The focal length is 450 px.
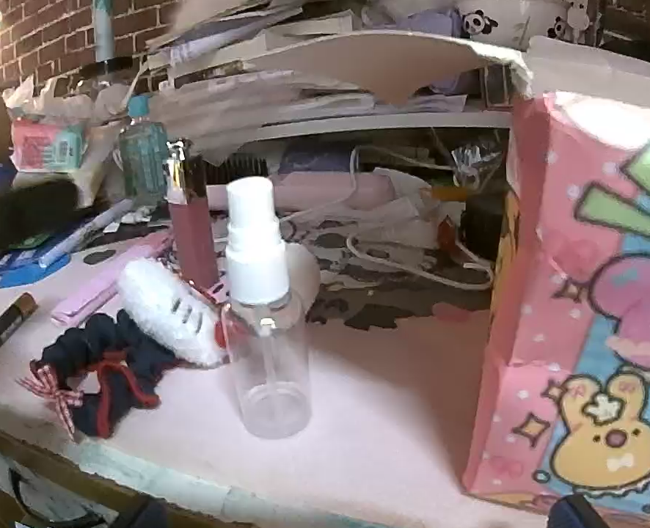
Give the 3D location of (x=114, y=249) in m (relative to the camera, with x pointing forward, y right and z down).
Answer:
(0.351, -0.176, -0.019)

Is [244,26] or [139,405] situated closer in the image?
[139,405]

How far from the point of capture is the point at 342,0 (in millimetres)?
489

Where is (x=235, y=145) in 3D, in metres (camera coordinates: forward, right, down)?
(0.392, -0.080, -0.109)

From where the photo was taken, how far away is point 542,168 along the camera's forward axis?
0.082 meters

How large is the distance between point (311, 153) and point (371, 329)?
9.75 inches

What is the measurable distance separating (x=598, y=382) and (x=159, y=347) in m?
0.181

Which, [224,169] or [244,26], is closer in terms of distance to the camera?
[224,169]

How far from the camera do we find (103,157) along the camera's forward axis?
1.459 feet

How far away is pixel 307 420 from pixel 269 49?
15.49 inches

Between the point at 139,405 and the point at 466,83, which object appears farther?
the point at 466,83

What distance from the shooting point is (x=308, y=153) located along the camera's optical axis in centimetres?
43.3

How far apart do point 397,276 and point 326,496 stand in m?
0.166

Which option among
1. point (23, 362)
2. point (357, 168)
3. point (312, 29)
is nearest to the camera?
point (23, 362)

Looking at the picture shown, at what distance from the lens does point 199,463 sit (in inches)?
6.30

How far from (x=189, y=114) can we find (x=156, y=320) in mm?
319

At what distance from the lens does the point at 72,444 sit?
16.9cm

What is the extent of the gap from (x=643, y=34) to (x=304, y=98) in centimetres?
55.0

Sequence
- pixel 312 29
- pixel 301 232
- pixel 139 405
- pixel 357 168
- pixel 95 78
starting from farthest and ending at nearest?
pixel 95 78 > pixel 312 29 > pixel 357 168 > pixel 301 232 > pixel 139 405

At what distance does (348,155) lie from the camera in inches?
16.48

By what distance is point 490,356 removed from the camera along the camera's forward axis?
0.119m

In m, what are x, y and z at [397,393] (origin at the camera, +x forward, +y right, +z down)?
(0.190, 0.032, 0.056)

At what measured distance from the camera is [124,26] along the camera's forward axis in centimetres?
77.1
